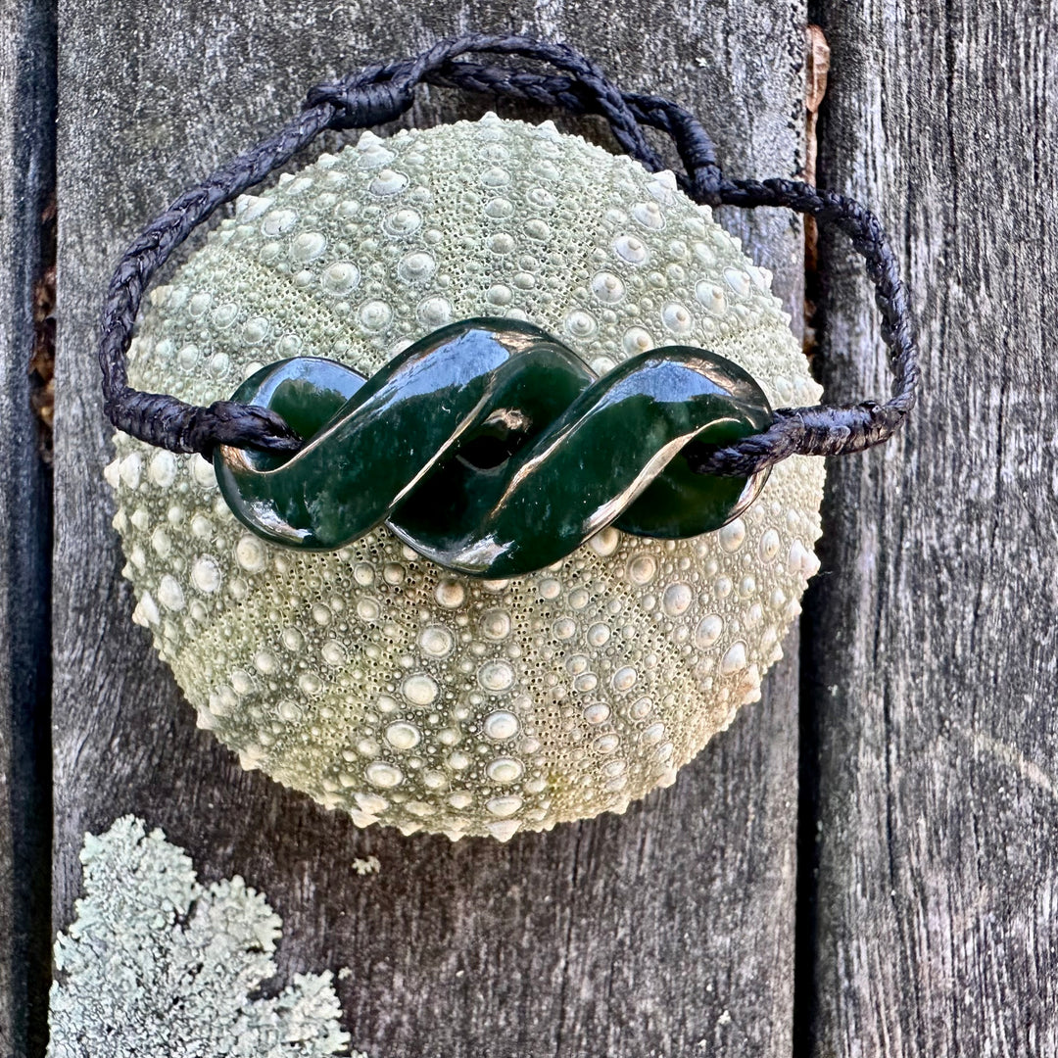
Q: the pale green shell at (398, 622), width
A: 7.3 cm.
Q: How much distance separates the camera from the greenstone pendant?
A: 14.9 cm.
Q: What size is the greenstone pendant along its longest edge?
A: 5.2 cm.
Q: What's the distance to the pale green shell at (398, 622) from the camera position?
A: 15.3 cm.
